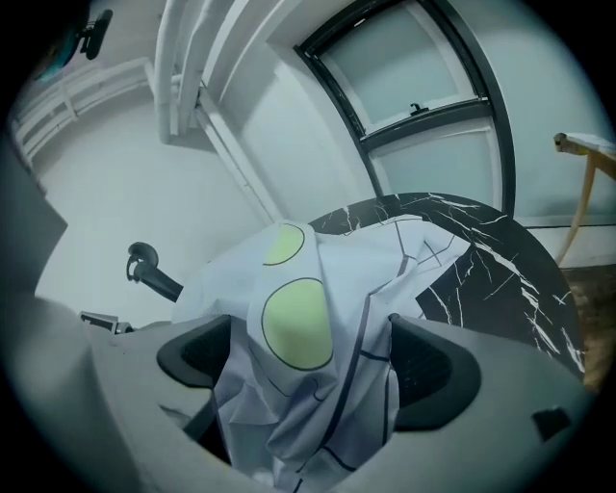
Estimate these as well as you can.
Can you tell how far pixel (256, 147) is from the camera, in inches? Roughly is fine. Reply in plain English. The range from the camera to pixel (256, 147) is 41 in.
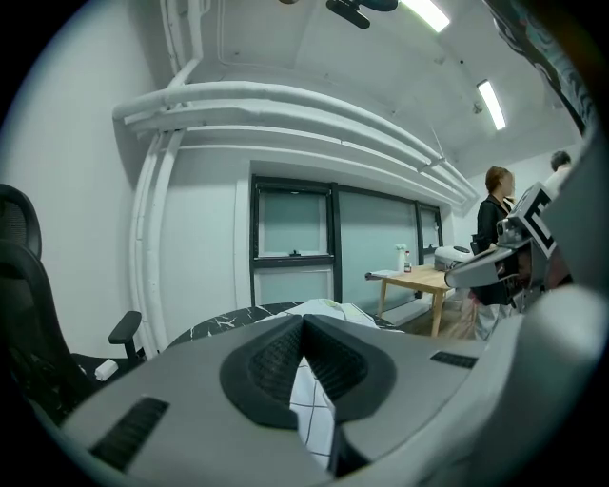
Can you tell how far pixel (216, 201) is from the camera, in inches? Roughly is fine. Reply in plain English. The range from the camera to pixel (216, 201) is 40 in.
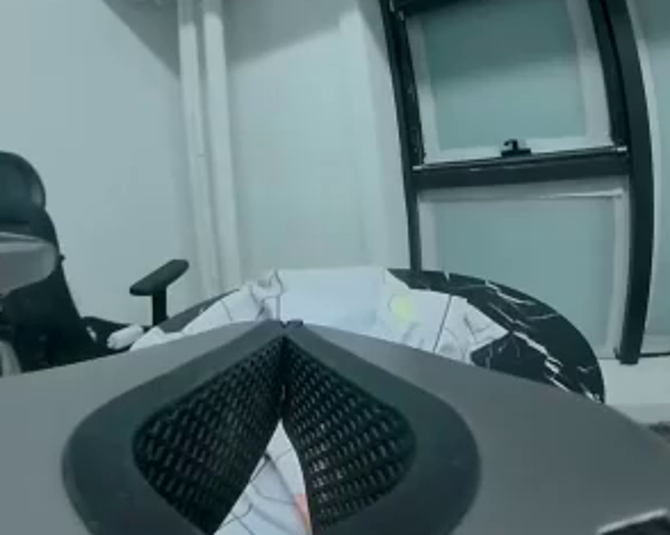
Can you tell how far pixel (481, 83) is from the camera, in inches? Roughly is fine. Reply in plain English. The range from the camera to pixel (481, 83) is 48 in.
